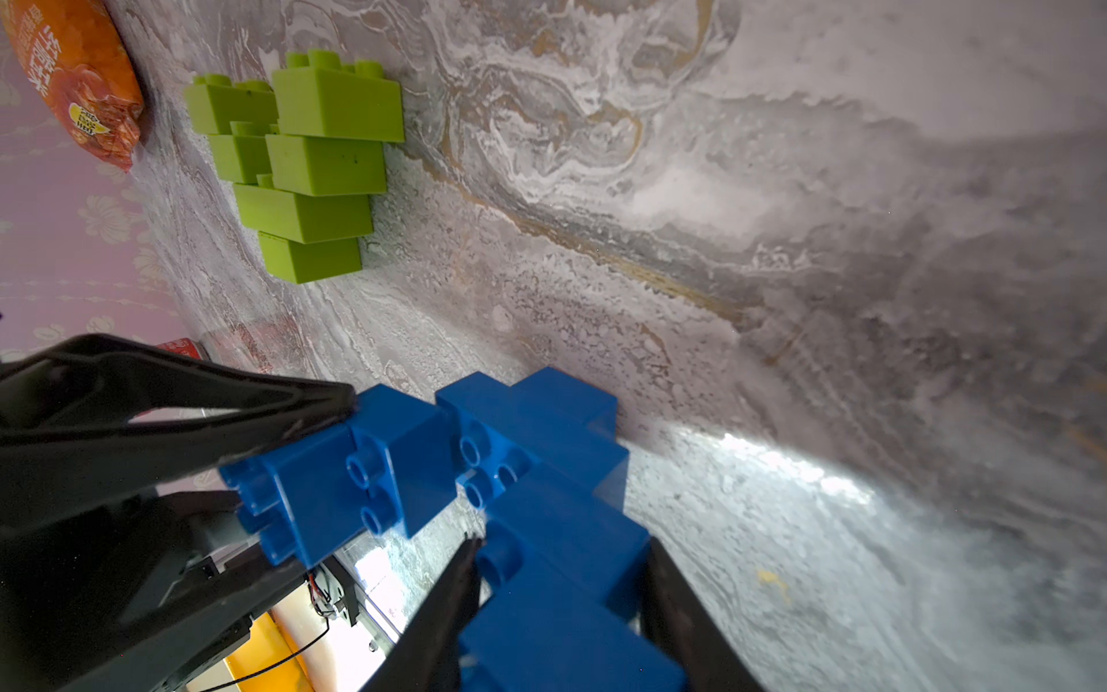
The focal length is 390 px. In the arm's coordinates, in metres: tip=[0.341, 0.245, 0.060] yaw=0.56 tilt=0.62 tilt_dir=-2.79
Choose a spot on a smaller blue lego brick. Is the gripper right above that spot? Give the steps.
Smaller blue lego brick: pixel (548, 520)
Where the gripper would land: (639, 454)
Offset right in the picture: about 0.000 m
Offset up in the picture: about 0.015 m, ignoring height (the point only appears below the landing spot because of the viewpoint)
Picture right, in the arm's axes = (cos(yaw), sin(yaw)) = (cos(0.56), sin(0.56)) = (0.847, 0.531)
Picture up, in the arm's axes = (-sin(yaw), cos(yaw)) = (-0.531, 0.847)
Move = offset right * picture right + offset up * picture up = 0.000 * (0.847, 0.531) + 0.015 * (-0.531, 0.847) = (-0.008, 0.013) m
New position = tip + move = (0.341, 0.245) + (-0.008, 0.013) = (0.333, 0.258) m
Distance to move = sqrt((-0.008)^2 + 0.013^2) = 0.015 m
Lined up (within 0.02 m)? 0.015 < 0.02, so yes
